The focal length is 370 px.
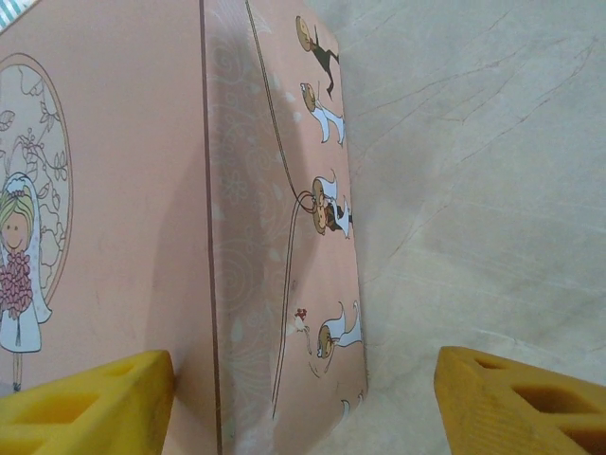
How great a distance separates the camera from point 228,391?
87mm

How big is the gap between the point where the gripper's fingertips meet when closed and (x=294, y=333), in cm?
1.9

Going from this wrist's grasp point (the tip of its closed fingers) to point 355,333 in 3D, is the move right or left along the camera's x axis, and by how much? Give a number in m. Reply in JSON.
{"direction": "right", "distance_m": 0.021}

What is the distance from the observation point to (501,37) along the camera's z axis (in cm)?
13.5

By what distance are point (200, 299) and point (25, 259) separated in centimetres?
9.6

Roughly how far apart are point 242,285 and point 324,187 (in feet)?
0.193

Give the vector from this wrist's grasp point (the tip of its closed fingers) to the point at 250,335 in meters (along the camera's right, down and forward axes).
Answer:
(-0.014, -0.008, 0.002)

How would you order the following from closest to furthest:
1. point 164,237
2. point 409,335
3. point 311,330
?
point 164,237 < point 311,330 < point 409,335

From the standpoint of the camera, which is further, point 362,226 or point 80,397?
point 362,226

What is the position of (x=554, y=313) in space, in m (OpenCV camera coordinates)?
(0.086, 0.028, 0.124)

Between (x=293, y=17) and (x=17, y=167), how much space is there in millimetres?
122

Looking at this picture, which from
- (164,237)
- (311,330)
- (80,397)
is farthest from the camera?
(311,330)

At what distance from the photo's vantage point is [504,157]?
0.133 metres

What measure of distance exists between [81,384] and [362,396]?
111 mm

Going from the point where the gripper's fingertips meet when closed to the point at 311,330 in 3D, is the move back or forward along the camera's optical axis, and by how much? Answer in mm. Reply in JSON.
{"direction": "forward", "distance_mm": 27}

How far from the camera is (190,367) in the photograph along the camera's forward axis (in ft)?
0.300

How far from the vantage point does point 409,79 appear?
0.500 feet

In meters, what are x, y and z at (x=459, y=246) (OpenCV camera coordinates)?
(0.061, 0.007, 0.140)

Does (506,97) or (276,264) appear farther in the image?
(506,97)

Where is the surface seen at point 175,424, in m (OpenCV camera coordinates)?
(-0.031, 0.050, 0.094)

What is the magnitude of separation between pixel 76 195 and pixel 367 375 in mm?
131

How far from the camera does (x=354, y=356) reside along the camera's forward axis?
0.146 m

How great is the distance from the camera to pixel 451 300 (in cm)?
14.1

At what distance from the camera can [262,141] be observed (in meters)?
0.109

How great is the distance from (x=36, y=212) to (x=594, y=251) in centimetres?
19.5

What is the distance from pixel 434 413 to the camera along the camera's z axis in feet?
0.468

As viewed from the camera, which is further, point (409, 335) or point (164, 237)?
point (409, 335)
